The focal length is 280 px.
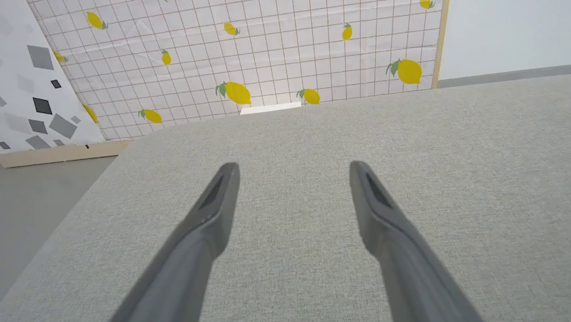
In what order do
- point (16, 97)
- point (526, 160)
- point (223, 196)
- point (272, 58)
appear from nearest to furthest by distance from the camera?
point (223, 196)
point (526, 160)
point (272, 58)
point (16, 97)

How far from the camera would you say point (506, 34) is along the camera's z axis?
3.345ft

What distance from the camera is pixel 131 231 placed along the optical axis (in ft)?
0.988

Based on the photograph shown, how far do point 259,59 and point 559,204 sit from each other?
843 millimetres

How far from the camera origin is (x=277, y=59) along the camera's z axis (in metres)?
0.919

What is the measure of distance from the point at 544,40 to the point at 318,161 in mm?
1271

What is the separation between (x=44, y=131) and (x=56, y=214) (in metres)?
0.384

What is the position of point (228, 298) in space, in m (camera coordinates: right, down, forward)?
(-0.046, 0.110, 0.226)

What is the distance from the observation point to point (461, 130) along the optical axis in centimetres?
34.5

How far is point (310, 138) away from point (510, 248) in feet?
0.785

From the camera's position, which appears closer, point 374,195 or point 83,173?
point 374,195

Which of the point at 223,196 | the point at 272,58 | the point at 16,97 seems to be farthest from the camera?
the point at 16,97

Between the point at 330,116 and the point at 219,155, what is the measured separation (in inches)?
6.98

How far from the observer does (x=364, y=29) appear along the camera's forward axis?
861mm

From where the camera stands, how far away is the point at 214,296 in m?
0.229

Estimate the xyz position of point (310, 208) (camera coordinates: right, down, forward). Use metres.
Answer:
(0.024, 0.046, 0.279)

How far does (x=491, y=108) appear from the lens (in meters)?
0.378

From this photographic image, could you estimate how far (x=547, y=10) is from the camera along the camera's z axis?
0.965 m

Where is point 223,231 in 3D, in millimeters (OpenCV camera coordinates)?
(-19, 21, 86)

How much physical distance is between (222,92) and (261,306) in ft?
2.880

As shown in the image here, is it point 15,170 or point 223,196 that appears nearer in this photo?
point 223,196

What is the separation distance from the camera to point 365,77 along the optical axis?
95.6 cm

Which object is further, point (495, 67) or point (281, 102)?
point (495, 67)
